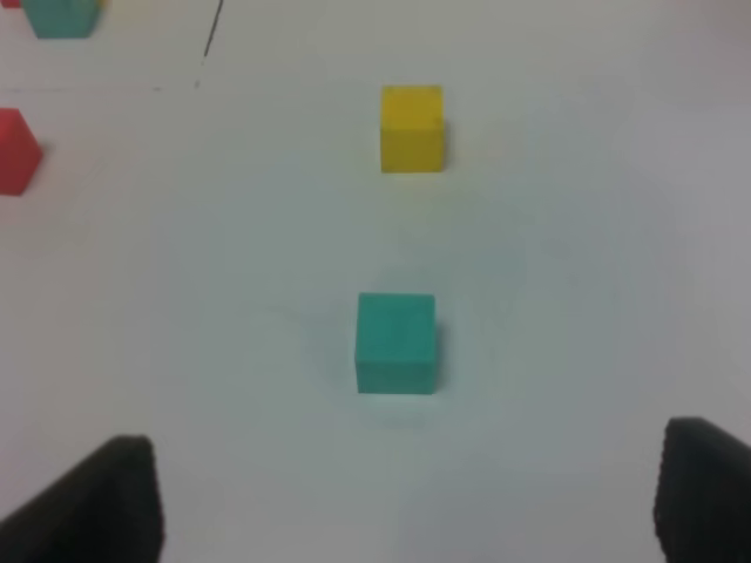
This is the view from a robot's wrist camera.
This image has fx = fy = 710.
**Question:** Give the straight-line distance between the teal cube at (397,341) and the tool tip.
**Answer:** 239mm

**Question:** The yellow cube at (413,127) on the left side of the tool? (Y/N)
**Answer:** N

